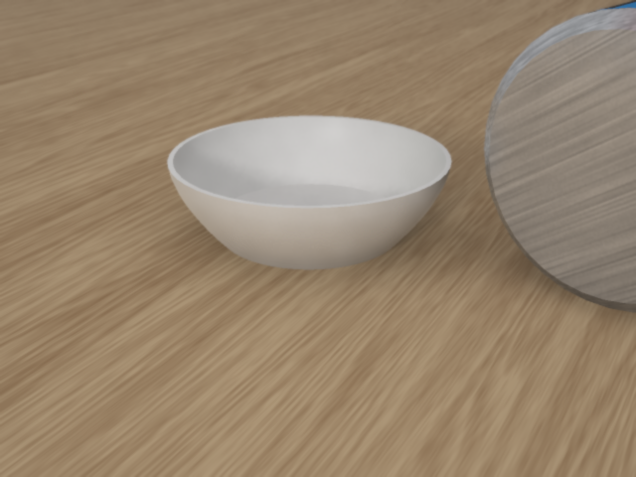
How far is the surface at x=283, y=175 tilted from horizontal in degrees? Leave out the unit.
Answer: 53
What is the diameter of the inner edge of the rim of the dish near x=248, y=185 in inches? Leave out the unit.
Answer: 3.2
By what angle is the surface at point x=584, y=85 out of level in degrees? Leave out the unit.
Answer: 90
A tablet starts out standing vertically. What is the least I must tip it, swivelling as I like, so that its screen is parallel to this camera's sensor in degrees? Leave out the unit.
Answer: 24
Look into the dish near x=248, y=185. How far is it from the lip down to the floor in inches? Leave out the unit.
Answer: 0.8
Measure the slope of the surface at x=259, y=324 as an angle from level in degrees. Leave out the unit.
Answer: 0
